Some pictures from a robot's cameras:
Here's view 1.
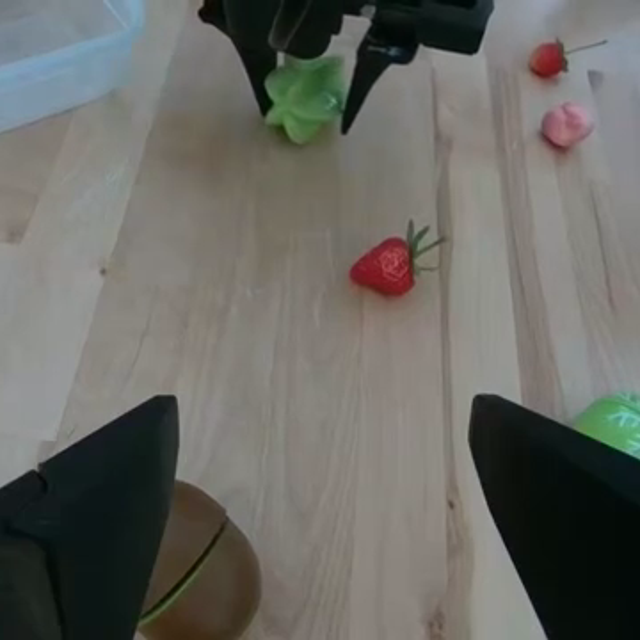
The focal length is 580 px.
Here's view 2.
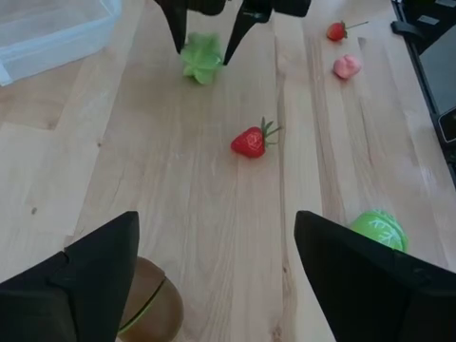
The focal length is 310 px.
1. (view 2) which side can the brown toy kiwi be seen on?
left
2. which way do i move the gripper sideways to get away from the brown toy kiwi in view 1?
right
